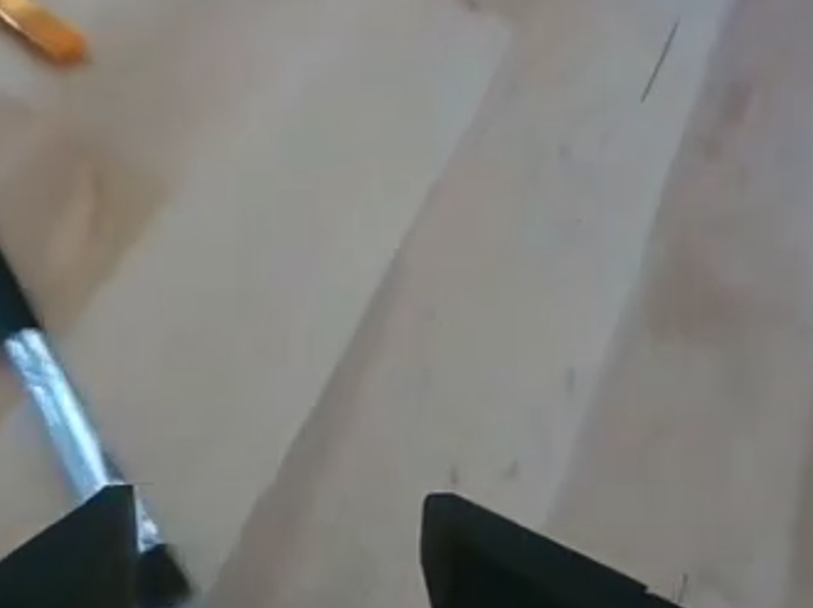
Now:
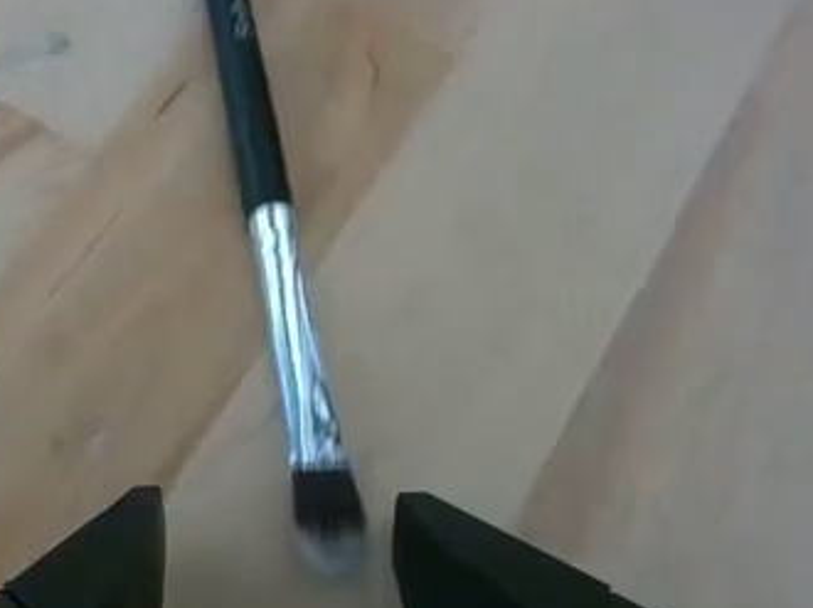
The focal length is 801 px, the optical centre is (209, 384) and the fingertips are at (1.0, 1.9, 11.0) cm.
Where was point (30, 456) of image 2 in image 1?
out of view
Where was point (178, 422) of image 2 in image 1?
out of view
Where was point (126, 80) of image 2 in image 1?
out of view
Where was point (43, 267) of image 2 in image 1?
out of view
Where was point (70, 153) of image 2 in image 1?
out of view
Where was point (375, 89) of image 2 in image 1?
[97, 214]
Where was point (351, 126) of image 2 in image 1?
[74, 248]
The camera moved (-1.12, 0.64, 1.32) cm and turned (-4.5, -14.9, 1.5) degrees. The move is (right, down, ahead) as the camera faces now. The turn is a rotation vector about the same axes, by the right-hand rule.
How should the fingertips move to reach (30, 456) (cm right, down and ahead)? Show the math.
Match in image 1: out of view, so can't triangulate
Depth ~ 12.2 cm
Right of the camera = (x - centre x) * depth / focal length = (30 - 209) * 12.2 / 801 = -2.7 cm
Down from the camera = (y - centre y) * depth / focal length = (456 - 384) * 12.2 / 801 = 1.1 cm
From the fingertips = (right, down, depth) - fingertips = (-2.7, 1.1, 12.2) - (1.0, 1.9, 11.0) = (-3.7, -0.8, 1.2) cm
If I closed now, would that point be between the fingertips? maybe
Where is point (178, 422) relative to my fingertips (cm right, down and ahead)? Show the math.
Match in image 1: out of view, so can't triangulate
Depth ~ 12.2 cm
Right of the camera = (x - centre x) * depth / focal length = (178 - 209) * 12.2 / 801 = -0.5 cm
Down from the camera = (y - centre y) * depth / focal length = (422 - 384) * 12.2 / 801 = 0.6 cm
From the fingertips = (right, down, depth) - fingertips = (-0.5, 0.6, 12.2) - (1.0, 1.9, 11.0) = (-1.5, -1.3, 1.2) cm
If I closed now, would that point be between the fingertips? no
